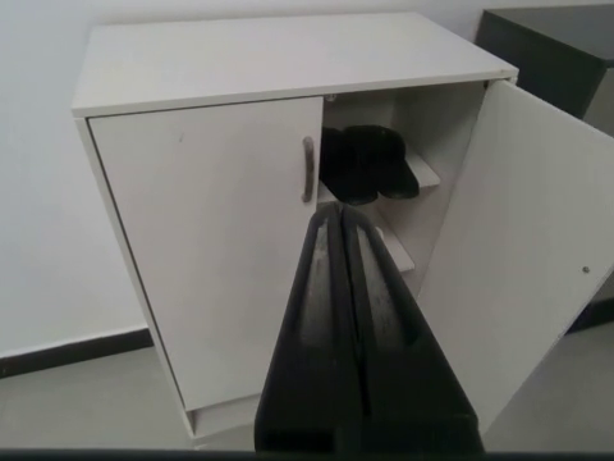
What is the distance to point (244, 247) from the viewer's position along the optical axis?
1.710ft

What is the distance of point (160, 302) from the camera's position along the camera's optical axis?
0.535m

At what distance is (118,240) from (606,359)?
46.36 inches

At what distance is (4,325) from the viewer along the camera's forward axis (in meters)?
0.817

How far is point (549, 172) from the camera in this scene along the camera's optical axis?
0.457m

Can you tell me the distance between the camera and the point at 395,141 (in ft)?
2.185

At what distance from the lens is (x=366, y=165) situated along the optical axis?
0.641 metres

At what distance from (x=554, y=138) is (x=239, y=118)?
329mm

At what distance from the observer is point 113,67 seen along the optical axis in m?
0.425

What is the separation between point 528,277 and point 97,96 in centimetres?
50.9

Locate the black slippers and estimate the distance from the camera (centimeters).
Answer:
(370, 161), 64.6 centimeters

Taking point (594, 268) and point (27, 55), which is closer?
point (594, 268)

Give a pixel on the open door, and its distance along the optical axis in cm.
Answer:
(563, 243), 45.9 cm

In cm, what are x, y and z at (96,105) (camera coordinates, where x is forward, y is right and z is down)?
(35.9, -18.0, -10.7)

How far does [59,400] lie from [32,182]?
1.621ft

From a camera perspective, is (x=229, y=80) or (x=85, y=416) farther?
(x=85, y=416)

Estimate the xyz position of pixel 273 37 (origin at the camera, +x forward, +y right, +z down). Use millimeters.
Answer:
(516, -42, -235)

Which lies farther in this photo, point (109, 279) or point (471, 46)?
point (109, 279)

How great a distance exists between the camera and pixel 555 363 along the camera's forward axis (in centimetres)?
103.1
